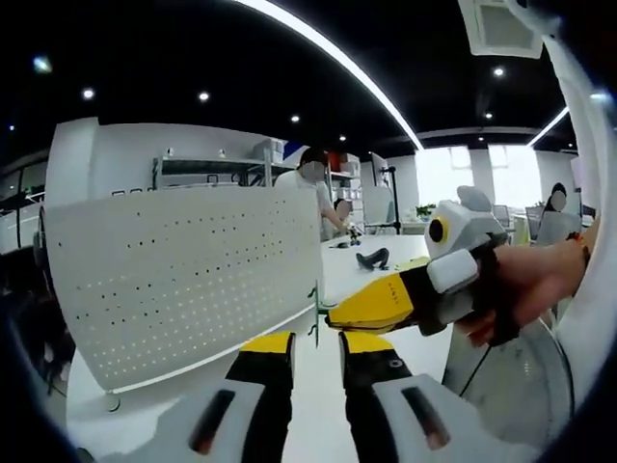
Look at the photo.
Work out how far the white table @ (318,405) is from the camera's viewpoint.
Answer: Around 246 mm.
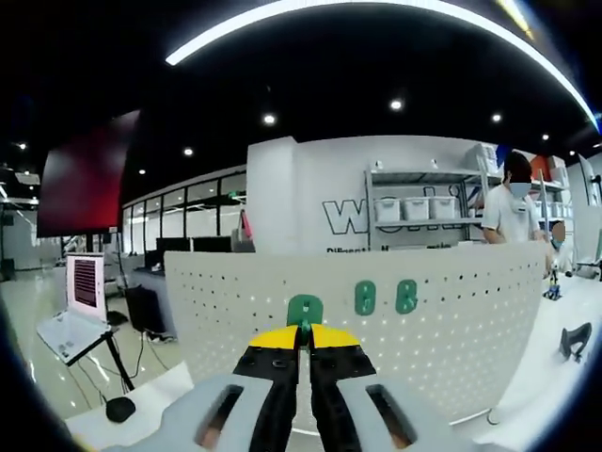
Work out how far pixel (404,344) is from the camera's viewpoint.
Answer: Around 208 mm.
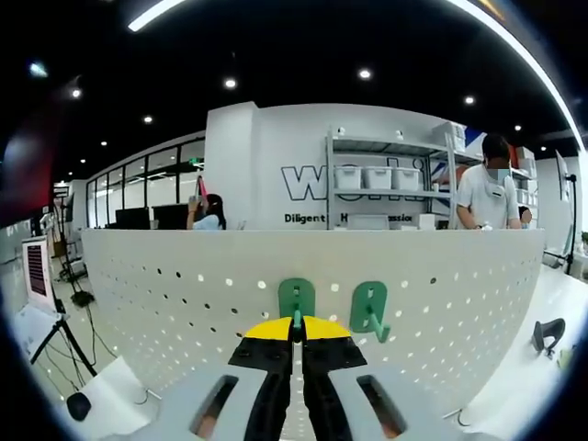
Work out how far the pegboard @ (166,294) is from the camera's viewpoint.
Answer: Around 146 mm.
